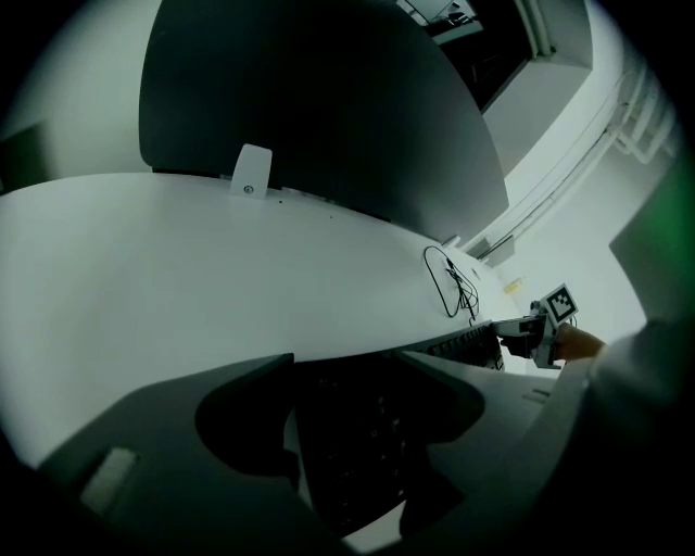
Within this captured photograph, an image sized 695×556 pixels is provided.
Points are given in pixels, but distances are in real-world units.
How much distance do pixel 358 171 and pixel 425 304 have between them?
0.693 ft

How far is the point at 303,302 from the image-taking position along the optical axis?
0.424 feet

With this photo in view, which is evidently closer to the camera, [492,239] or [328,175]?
[328,175]

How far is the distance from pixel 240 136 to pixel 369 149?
0.15m

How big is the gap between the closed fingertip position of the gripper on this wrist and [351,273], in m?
0.09

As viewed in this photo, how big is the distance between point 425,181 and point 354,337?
0.27 metres

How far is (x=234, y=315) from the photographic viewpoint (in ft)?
0.31

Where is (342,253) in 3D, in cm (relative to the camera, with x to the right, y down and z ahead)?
(-0.4, -2.3, 18.9)

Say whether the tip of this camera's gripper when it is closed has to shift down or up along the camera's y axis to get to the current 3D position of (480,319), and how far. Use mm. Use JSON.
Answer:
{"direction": "down", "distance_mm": 65}

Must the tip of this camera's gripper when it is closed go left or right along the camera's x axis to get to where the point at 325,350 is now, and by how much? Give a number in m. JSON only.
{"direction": "left", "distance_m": 0.023}

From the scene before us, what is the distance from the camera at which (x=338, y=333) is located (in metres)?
0.13

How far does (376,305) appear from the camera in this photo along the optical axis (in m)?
0.17

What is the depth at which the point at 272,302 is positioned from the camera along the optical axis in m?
0.12

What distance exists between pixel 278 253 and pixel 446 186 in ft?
1.03

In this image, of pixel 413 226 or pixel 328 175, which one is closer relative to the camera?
pixel 328 175

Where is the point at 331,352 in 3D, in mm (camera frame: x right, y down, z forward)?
(-11, 60, 117)

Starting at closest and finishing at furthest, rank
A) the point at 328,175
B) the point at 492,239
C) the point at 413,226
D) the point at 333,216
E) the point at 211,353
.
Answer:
the point at 211,353, the point at 328,175, the point at 333,216, the point at 413,226, the point at 492,239

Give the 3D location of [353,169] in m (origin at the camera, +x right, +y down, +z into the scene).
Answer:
(0.010, -0.137, 0.196)

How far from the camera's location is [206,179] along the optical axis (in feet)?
0.46

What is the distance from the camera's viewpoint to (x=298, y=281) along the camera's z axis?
0.449 ft

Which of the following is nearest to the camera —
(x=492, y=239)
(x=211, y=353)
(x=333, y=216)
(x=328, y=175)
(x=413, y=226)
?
(x=211, y=353)

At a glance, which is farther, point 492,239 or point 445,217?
point 492,239

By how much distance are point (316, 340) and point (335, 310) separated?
0.03 meters

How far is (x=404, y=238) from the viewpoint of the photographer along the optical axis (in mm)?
324

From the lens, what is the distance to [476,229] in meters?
0.46

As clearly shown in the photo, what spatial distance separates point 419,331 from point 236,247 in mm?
215

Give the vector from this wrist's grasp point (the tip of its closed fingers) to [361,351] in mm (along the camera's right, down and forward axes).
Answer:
(5, 13, 20)
